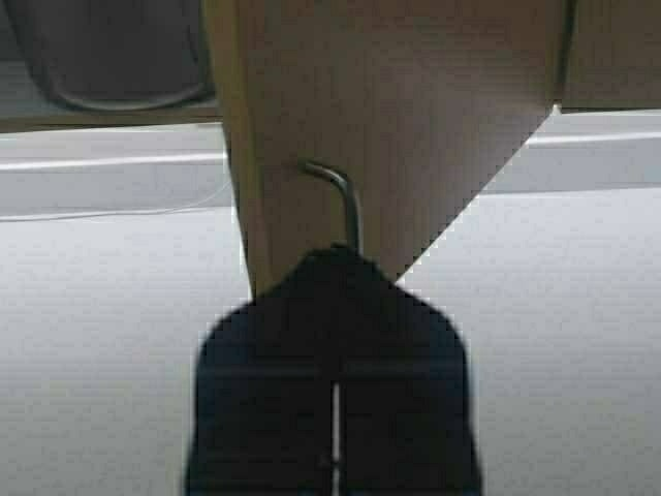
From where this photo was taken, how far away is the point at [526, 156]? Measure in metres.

0.918m

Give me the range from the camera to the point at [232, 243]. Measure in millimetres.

940mm

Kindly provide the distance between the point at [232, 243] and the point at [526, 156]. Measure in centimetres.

42.8cm

